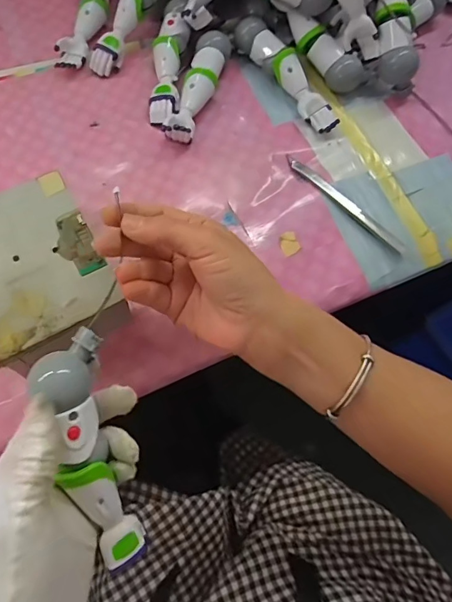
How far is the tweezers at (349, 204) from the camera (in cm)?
40.7
